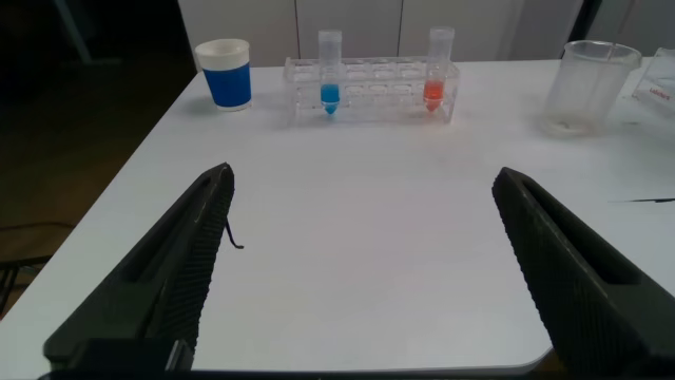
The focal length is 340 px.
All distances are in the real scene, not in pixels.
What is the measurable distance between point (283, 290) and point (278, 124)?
0.929 ft

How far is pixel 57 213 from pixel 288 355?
1.742 metres

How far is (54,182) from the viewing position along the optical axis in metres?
1.692

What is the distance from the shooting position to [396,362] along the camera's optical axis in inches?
9.36

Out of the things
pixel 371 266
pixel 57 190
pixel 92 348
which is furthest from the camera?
pixel 57 190

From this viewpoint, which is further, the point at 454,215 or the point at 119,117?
the point at 119,117

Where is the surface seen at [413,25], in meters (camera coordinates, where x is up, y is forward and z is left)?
(0.618, 1.288, -0.315)

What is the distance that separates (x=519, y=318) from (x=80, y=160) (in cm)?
218.6

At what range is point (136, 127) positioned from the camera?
208.7cm

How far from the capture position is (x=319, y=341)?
25.1 cm

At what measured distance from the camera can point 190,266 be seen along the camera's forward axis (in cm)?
7.9

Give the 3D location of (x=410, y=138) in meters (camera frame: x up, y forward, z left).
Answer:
(0.067, 0.460, -0.108)

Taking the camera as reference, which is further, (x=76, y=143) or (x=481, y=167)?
(x=76, y=143)

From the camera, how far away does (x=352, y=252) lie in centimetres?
31.3

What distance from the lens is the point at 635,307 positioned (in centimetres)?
6.5

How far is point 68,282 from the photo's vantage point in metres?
0.295

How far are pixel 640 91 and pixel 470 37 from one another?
727 millimetres
